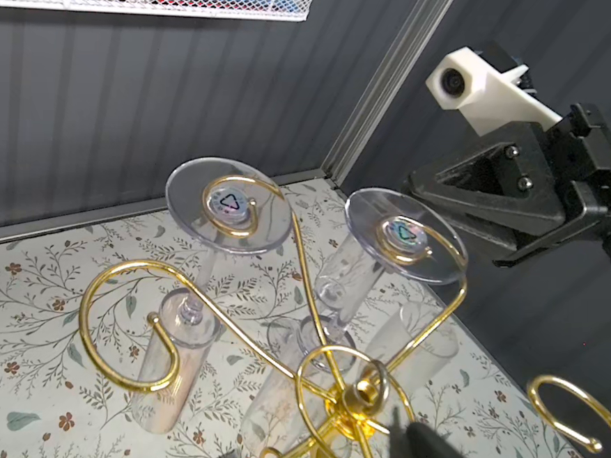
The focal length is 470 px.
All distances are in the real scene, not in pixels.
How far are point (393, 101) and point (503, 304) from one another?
1.181ft

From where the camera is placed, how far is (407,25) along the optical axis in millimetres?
848

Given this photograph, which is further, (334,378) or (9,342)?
(9,342)

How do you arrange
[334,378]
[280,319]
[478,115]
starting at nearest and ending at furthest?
1. [334,378]
2. [478,115]
3. [280,319]

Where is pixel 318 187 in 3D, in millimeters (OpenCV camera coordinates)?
(14, -75, 934)

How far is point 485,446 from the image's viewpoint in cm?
70.5

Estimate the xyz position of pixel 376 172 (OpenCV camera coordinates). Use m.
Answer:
(0.124, -0.106, 0.984)

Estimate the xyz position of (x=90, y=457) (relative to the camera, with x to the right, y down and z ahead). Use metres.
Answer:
(-0.214, 0.215, 0.446)

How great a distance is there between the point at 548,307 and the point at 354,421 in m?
0.675

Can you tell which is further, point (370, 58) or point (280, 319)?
point (370, 58)

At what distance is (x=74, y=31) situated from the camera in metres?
0.455

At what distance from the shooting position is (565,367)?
833 mm

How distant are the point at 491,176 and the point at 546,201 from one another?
37 mm

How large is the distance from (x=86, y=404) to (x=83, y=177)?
295 mm

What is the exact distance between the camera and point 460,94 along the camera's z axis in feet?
1.274

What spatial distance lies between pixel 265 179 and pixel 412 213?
0.097m

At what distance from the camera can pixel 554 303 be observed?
823 millimetres

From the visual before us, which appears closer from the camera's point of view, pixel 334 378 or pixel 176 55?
pixel 334 378

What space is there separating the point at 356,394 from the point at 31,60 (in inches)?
17.70

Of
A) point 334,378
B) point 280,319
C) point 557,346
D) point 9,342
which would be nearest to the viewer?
point 334,378

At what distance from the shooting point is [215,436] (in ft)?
1.735

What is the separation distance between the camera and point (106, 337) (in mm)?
532

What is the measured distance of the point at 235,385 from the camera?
579 millimetres
